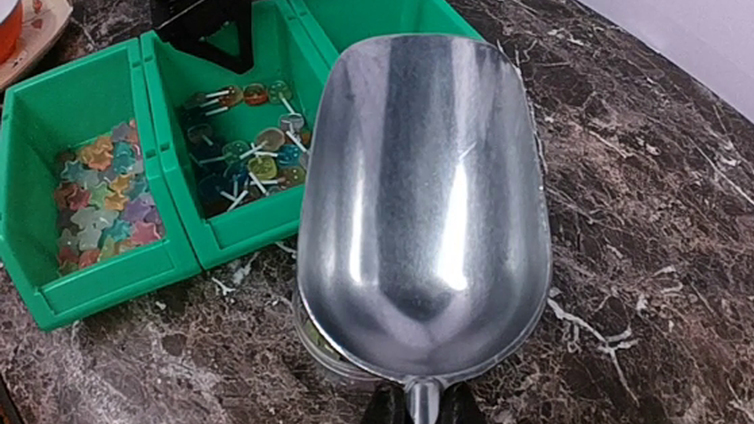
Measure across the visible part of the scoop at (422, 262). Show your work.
Physical span ≈ 5.8 cm
Opposite edges: (299, 262), (550, 262)
Span in the image = 550 - 299 = 251 px
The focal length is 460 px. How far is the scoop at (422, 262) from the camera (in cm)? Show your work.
Depth = focal length * physical span / span in the image = 460 * 5.8 / 251 = 10.6 cm
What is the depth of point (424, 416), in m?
0.078
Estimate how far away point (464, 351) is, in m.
0.093
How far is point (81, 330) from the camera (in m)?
0.241
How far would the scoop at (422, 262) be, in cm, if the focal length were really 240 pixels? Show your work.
Depth = focal length * physical span / span in the image = 240 * 5.8 / 251 = 5.5 cm
